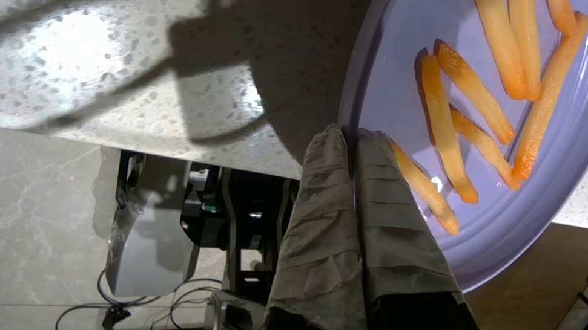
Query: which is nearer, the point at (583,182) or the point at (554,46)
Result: the point at (554,46)
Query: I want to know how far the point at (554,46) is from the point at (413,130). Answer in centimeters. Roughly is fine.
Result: 10 cm
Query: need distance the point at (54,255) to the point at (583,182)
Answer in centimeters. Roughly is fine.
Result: 123 cm
